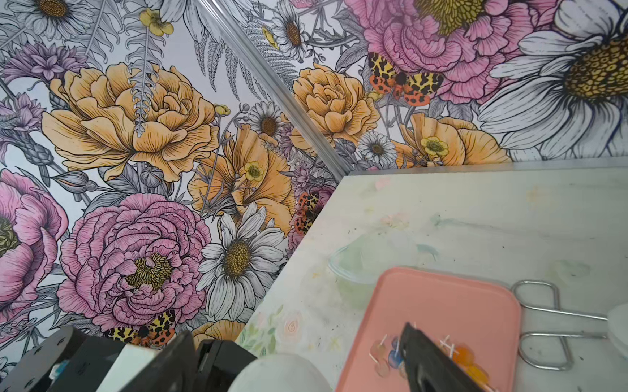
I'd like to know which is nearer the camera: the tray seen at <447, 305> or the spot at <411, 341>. the spot at <411, 341>
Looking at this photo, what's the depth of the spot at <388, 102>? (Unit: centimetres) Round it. 59 cm
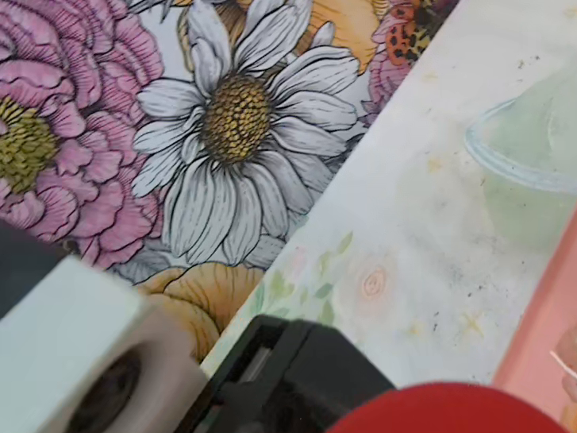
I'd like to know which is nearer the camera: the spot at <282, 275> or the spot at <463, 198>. the spot at <463, 198>
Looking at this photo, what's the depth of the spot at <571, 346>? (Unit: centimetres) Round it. 35 cm
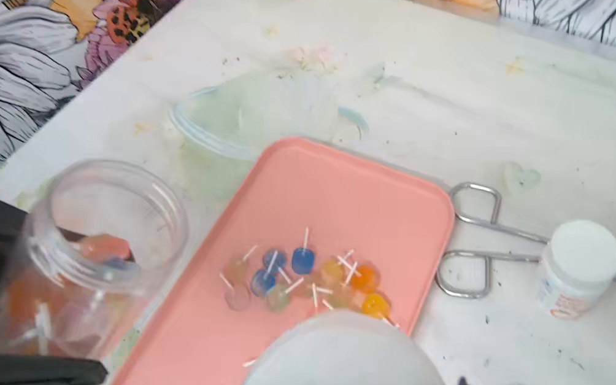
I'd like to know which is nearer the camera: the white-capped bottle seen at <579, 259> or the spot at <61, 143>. the white-capped bottle seen at <579, 259>
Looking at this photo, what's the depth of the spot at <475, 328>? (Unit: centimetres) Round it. 33 cm
